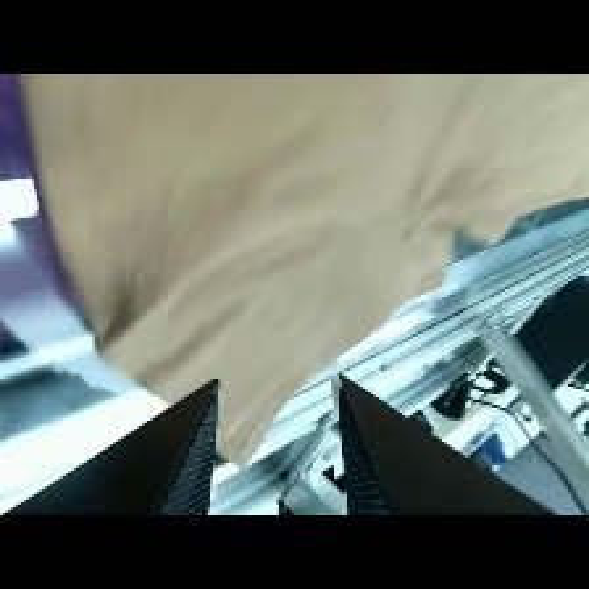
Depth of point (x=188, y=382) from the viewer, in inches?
roughly 11.8 inches
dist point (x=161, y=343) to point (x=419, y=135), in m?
roughly 0.149 meters
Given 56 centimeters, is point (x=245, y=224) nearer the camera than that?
yes
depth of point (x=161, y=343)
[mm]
roughly 271 millimeters
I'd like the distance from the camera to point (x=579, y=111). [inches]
roughly 15.5 inches
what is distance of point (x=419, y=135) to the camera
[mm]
roughly 288 millimeters
